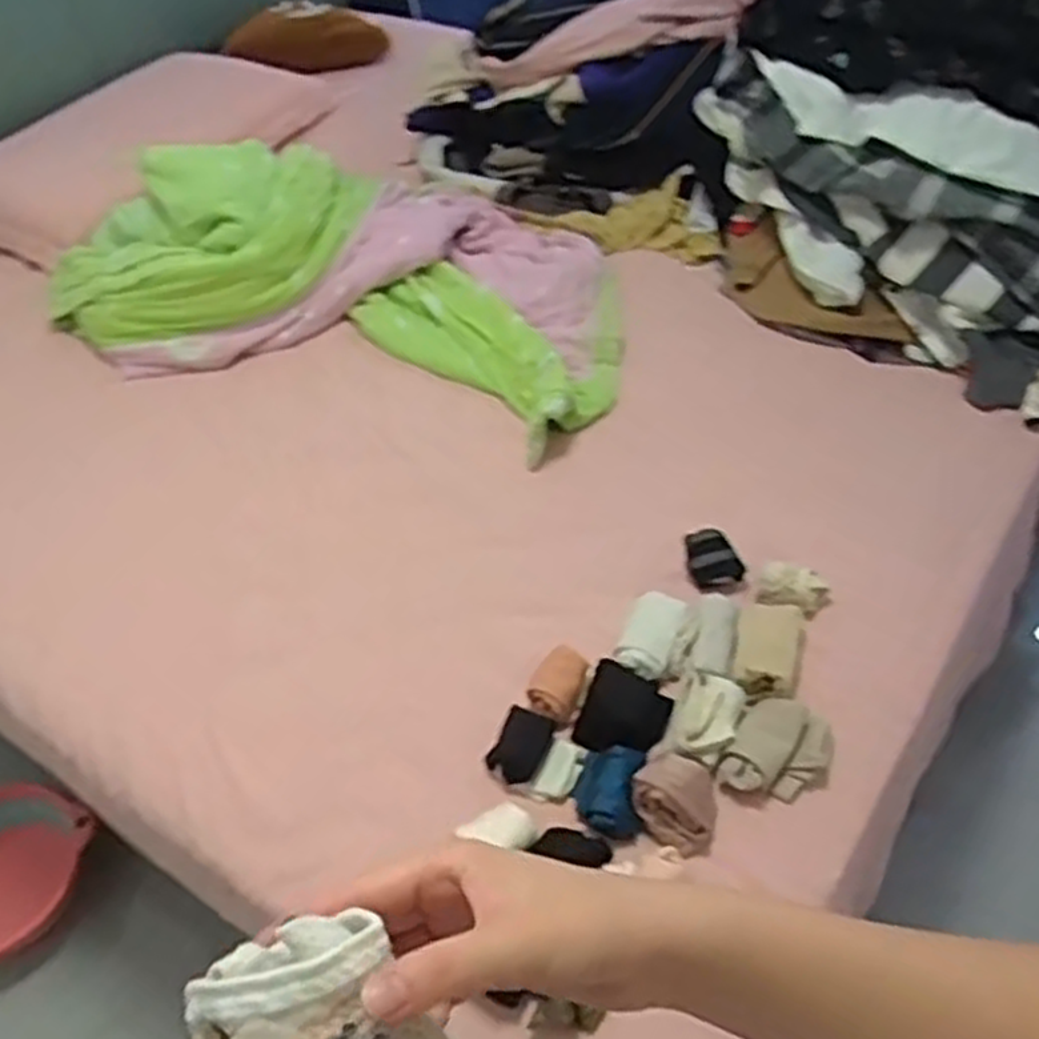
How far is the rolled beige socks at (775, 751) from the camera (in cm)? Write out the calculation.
Endpoints: (719, 760), (832, 759)
Physical size ~ 11.0 cm
Size in pixels = sqrt((832 - 719)**2 + (760 - 759)**2) = 113 px
Focal length ~ 960 px
Distance from the camera = focal length * physical size / size in pixels = 960 * 11.0 / 113 = 93.5 cm
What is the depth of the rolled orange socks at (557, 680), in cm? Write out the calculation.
Endpoints: (577, 651), (541, 714)
Physical size ~ 7.7 cm
Size in pixels = sqrt((577 - 541)**2 + (714 - 651)**2) = 73 px
Distance from the camera = focal length * physical size / size in pixels = 960 * 7.7 / 73 = 101.3 cm
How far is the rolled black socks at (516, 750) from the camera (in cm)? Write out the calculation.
Endpoints: (540, 714), (505, 784)
Physical size ~ 7.9 cm
Size in pixels = sqrt((540 - 505)**2 + (784 - 714)**2) = 78 px
Distance from the camera = focal length * physical size / size in pixels = 960 * 7.9 / 78 = 97.2 cm
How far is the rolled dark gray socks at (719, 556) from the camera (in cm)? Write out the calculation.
Endpoints: (713, 528), (713, 591)
Physical size ~ 7.3 cm
Size in pixels = 591 - 528 = 63 px
Distance from the camera = focal length * physical size / size in pixels = 960 * 7.3 / 63 = 111.2 cm
